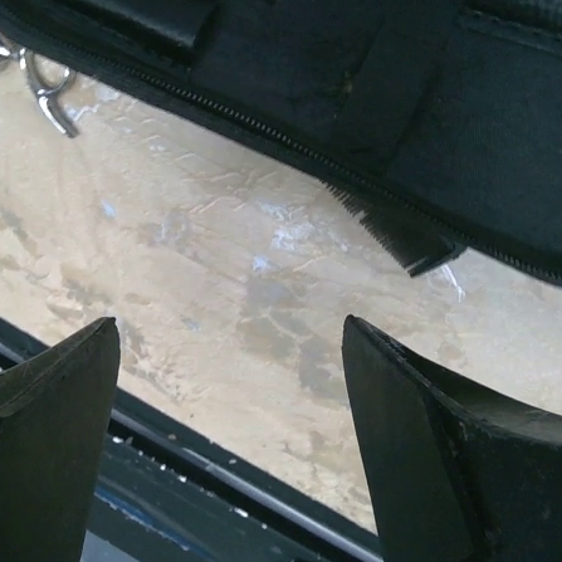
**Question:** Can you confirm the scissors at pixel <38, 87> lies to the right of the end effector? Return a boolean.
**Answer:** false

**Question:** Is the gap between the fingertips and the zip case at pixel <448, 91> smaller than 5 cm? Return a boolean.
**Answer:** false

**Question:** Along the gripper's pointing direction, how far is the fingertip plane from the scissors at pixel <38, 87>? In cm, please.
**Answer:** around 11.3 cm

